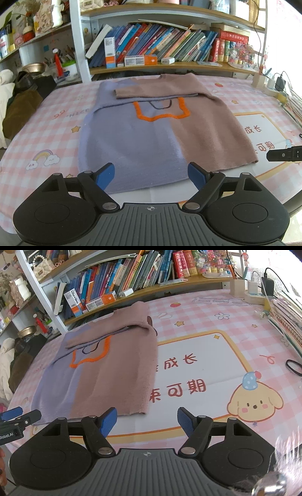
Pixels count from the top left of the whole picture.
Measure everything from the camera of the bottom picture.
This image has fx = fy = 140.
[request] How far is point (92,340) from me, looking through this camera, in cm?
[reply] 40.0
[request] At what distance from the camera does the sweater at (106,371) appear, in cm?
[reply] 29.0
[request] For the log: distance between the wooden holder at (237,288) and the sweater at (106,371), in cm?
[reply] 51.4
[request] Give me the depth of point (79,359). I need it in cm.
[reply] 36.3
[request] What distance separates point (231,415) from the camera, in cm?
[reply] 16.5
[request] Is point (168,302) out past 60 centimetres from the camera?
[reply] No.
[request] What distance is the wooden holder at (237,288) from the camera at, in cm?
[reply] 35.2
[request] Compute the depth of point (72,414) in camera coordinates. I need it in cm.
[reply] 24.1
